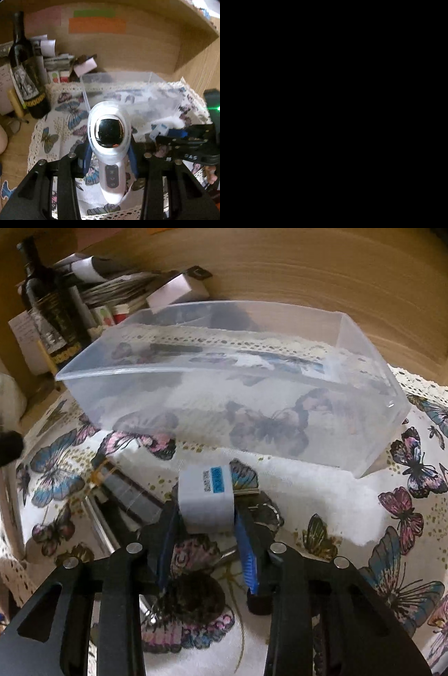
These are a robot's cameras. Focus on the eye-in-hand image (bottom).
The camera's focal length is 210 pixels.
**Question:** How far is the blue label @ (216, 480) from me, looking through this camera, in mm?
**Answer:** Roughly 114 millimetres.

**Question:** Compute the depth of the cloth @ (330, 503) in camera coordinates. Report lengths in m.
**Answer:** Somewhere near 0.134 metres.

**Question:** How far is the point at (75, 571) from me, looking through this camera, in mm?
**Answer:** Around 55 millimetres.

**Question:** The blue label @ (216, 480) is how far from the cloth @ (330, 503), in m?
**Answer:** Somewhere around 0.084 metres.

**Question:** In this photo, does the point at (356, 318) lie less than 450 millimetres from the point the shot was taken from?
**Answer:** Yes

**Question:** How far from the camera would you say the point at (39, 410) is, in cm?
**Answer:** The depth is 25.3 centimetres.

